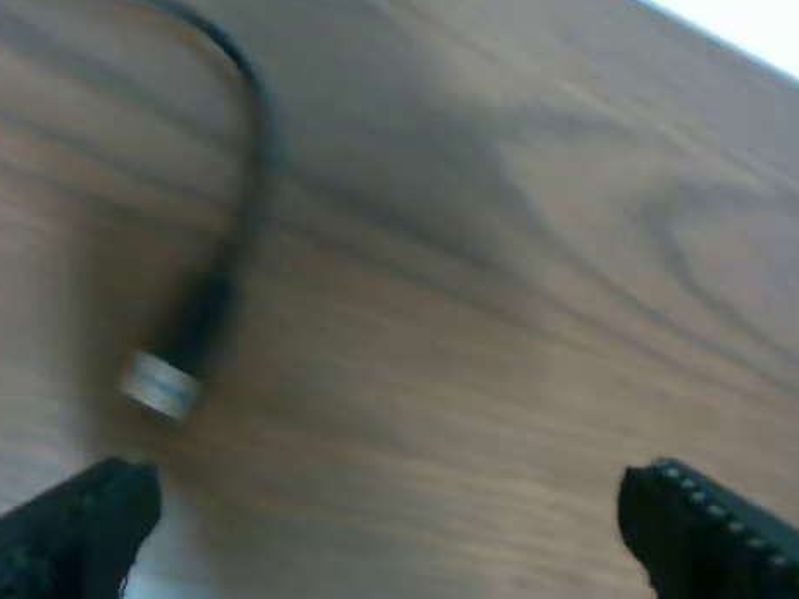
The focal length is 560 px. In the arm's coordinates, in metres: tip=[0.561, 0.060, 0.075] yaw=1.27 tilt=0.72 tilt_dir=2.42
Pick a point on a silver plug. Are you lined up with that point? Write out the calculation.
Silver plug: pixel (161, 382)
Spot straight below the gripper: (299, 452)
Error right in the picture ≈ -0.040 m
Error up in the picture ≈ 0.020 m
Picture right, in the arm's axes = (cos(yaw), sin(yaw)) = (cos(1.27), sin(1.27)) = (0.296, 0.955)
Picture up, in the arm's axes = (-sin(yaw), cos(yaw)) = (-0.955, 0.296)
Move = error right × picture right + error up × picture up = -0.040 × (0.296, 0.955) + 0.020 × (-0.955, 0.296) = (-0.031, -0.032) m
Goal = tip + move = (0.561, 0.060) + (-0.031, -0.032) = (0.530, 0.028) m
Length of the move = √((-0.031)² + (-0.032)²) = 0.045 m
Lined up (within 0.02 m)? 0.045 ≥ 0.02, so no
